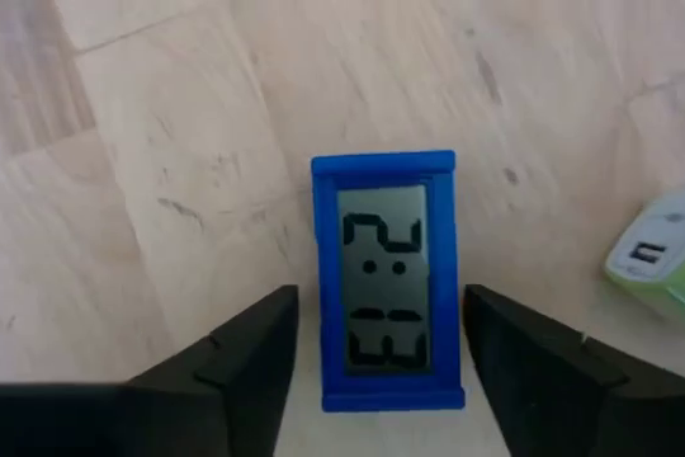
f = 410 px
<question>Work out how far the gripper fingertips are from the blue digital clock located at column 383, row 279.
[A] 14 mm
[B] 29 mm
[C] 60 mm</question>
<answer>A</answer>
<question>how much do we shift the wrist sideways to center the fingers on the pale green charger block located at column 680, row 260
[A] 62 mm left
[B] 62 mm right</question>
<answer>B</answer>
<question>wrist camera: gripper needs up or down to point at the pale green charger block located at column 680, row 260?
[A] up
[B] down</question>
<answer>A</answer>
